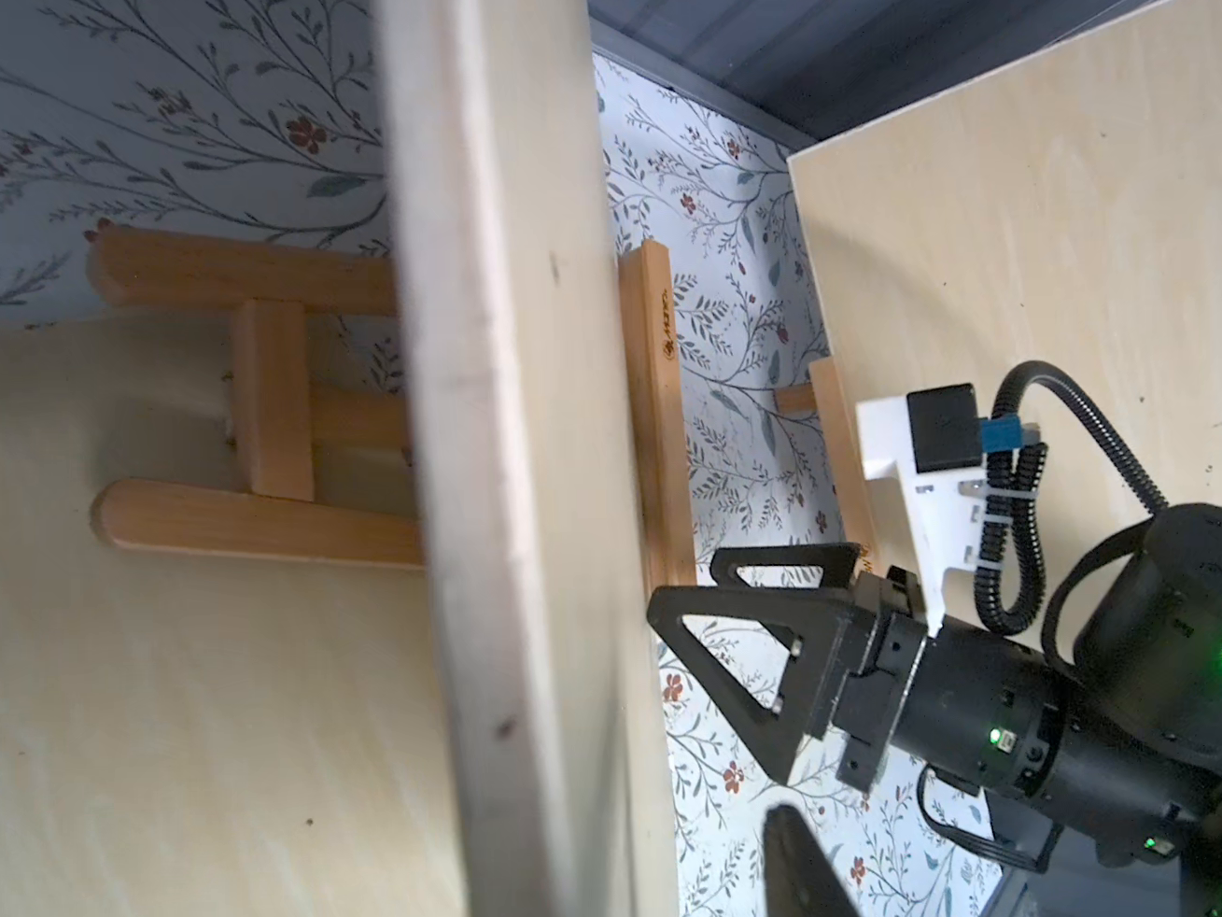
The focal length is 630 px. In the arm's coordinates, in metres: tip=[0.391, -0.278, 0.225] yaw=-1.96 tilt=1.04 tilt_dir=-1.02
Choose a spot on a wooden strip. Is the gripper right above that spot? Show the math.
Wooden strip: at (147, 514)
Spot straight below the gripper: (299, 758)
Gap right in the picture: about -0.057 m
Gap up in the picture: about 0.064 m
Picture right, in the arm's axes = (cos(yaw), sin(yaw)) = (cos(-1.96), sin(-1.96)) = (-0.379, -0.925)
Picture up, in the arm's axes = (-sin(yaw), cos(yaw)) = (0.925, -0.379)
Move = gap right * picture right + gap up * picture up = -0.057 * (-0.379, -0.925) + 0.064 * (0.925, -0.379) = (0.081, 0.028) m
Target = tip + move = (0.391, -0.278) + (0.081, 0.028) = (0.472, -0.250) m
Length of the move = sqrt(0.081^2 + 0.028^2) = 0.086 m
Lined up (within 0.02 m)? 0.086 >= 0.02, so no
